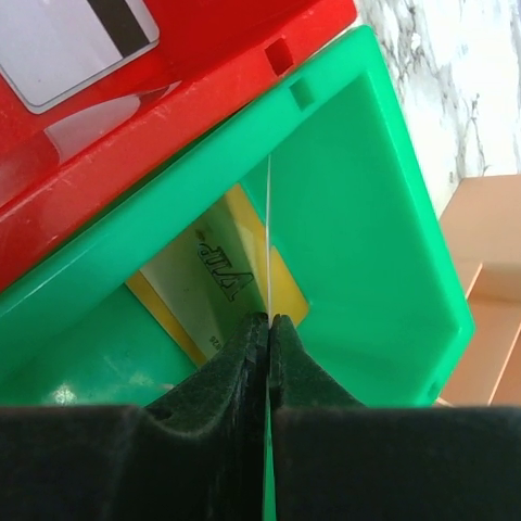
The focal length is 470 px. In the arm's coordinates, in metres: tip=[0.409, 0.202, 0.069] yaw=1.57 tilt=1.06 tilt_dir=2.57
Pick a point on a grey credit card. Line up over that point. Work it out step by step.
Grey credit card: at (55, 42)
Where the gripper would land: (194, 308)
Offset right in the picture ≈ -0.048 m
Offset up in the picture ≈ 0.087 m
Picture right, in the arm's axes = (cos(yaw), sin(yaw)) = (cos(1.57), sin(1.57)) = (0.001, 1.000)
Picture up, in the arm's axes = (-sin(yaw), cos(yaw)) = (-1.000, 0.001)
Move = offset right × picture right + offset up × picture up = -0.048 × (0.001, 1.000) + 0.087 × (-1.000, 0.001) = (-0.087, -0.048) m
Goal = tip + move = (0.409, 0.202) + (-0.087, -0.048) = (0.322, 0.154) m
Distance to move = √((-0.087)² + (-0.048)²) = 0.099 m
Already lined up (within 0.02 m)? 0.099 ≥ 0.02, so no
